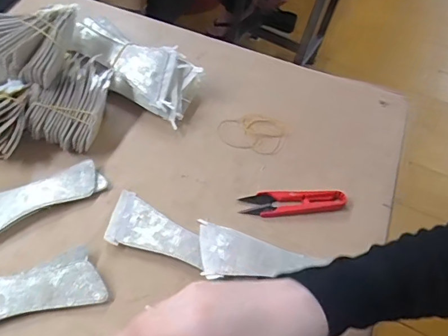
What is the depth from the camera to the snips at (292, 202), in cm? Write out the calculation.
Edge pixels: (238, 201), (347, 195)
Actual size parallel to the image plane ≈ 12.0 cm
Apparent size = √((347 − 238)² + (201 − 195)²) = 109 px
Focal length ≈ 440 px
Depth = focal length × actual size ÷ apparent size = 440 × 12.0 ÷ 109 = 48.4 cm
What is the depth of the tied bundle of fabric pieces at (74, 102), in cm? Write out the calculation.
Edge pixels: (80, 53), (53, 144)
Actual size parallel to the image plane ≈ 11.4 cm
Apparent size = √((80 − 53)² + (144 − 53)²) = 95 px
Depth = focal length × actual size ÷ apparent size = 440 × 11.4 ÷ 95 = 52.8 cm
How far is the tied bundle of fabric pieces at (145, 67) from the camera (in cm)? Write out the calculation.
Edge pixels: (75, 26), (193, 98)
Actual size parallel to the image plane ≈ 18.0 cm
Apparent size = √((193 − 75)² + (98 − 26)²) = 138 px
Depth = focal length × actual size ÷ apparent size = 440 × 18.0 ÷ 138 = 57.4 cm
